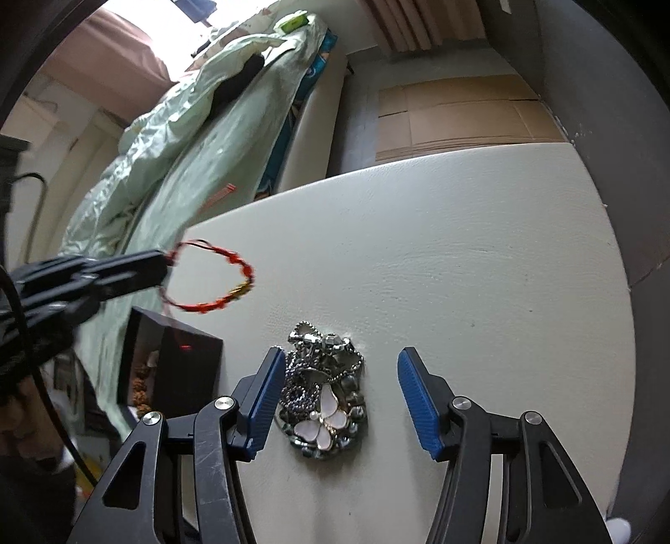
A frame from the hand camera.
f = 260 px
the spot at pixel (x=542, y=287) range from camera (cm): 10.5
estimated 3D distance, the spot at pixel (x=201, y=342) to the rumpled pale-green duvet near (x=167, y=138) (cm): 62.4
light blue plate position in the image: Light blue plate not found
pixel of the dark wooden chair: Not in view
